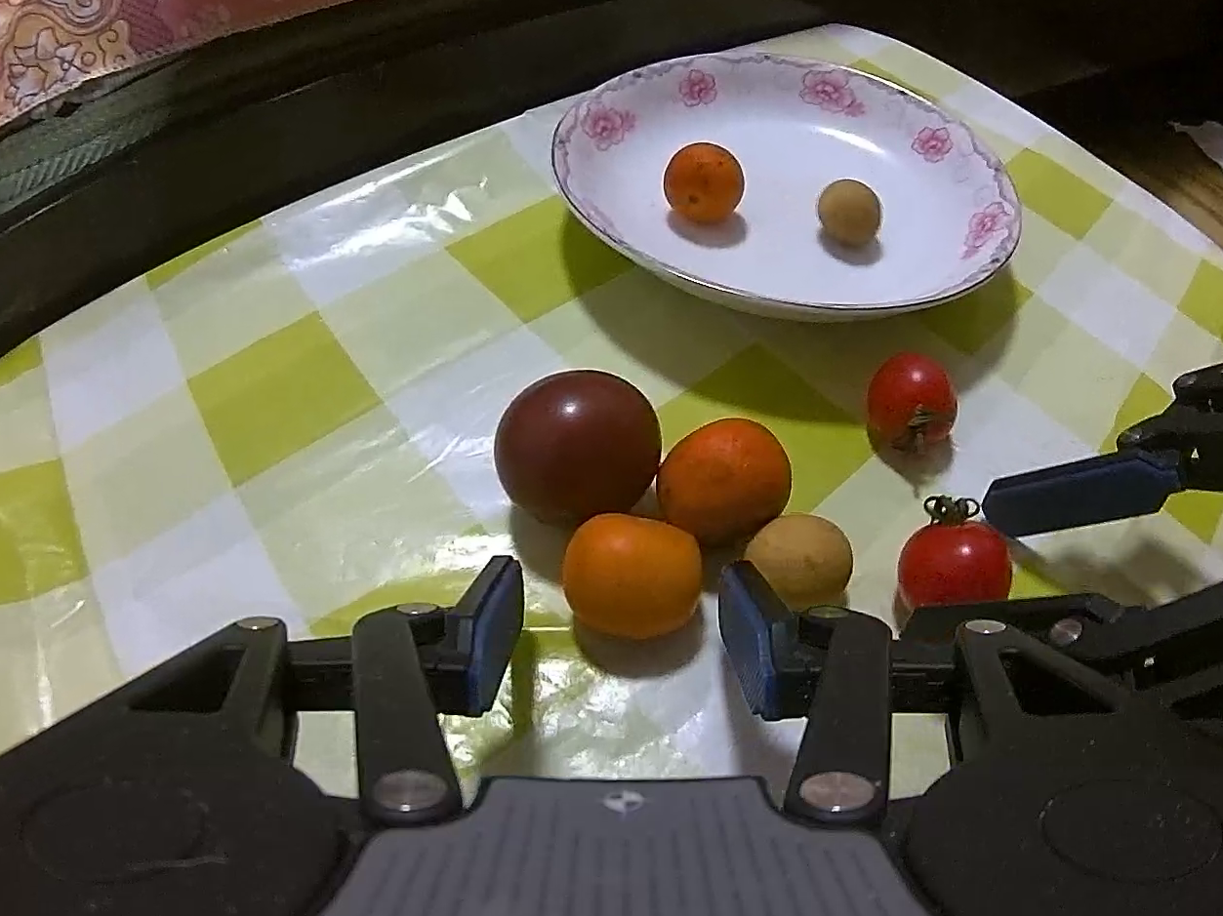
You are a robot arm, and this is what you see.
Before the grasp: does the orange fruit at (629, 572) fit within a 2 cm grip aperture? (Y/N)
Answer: N
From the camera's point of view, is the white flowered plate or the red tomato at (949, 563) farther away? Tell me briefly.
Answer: The white flowered plate is the farther one.
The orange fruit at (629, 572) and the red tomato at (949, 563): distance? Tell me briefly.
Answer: About 7.8 cm, straight-line.
